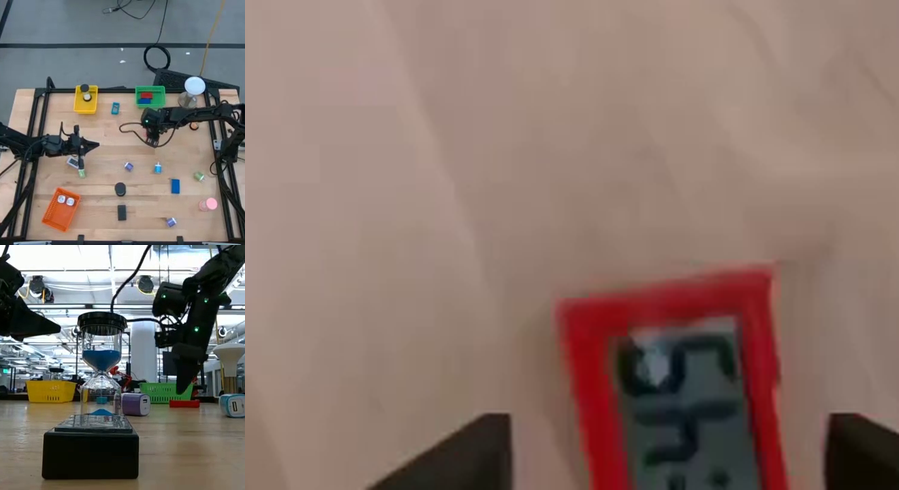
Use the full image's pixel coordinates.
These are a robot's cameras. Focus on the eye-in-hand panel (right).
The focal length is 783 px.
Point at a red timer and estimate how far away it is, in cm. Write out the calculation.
Pixel: (691, 464)
Opposite edges: (592, 487), (782, 452)
Span in the image = √((782 − 592)² + (487 − 452)²) = 193 px
True span ≈ 3.4 cm
Distance from the camera = focal length × true span ÷ span in the image = 783 × 3.4 ÷ 193 = 13.8 cm
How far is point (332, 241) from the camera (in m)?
0.138
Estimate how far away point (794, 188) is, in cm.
14.3
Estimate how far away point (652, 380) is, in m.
0.135
